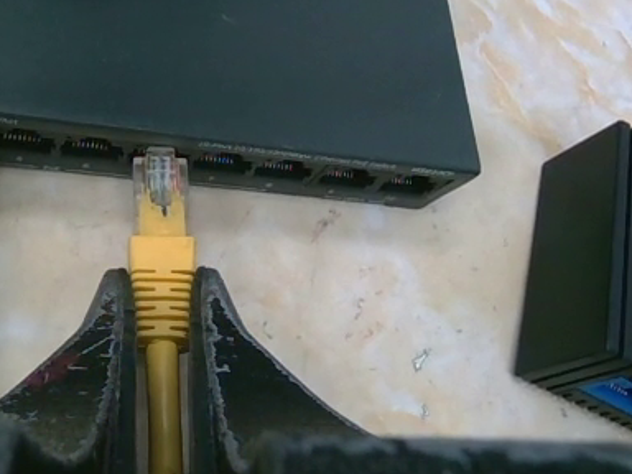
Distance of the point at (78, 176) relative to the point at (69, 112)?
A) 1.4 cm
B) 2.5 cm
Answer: B
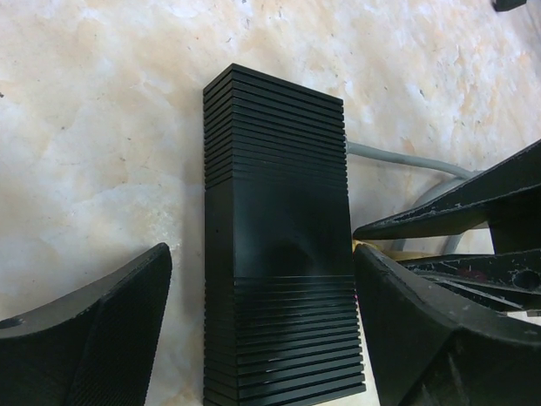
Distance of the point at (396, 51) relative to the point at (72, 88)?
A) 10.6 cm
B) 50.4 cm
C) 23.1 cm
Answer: C
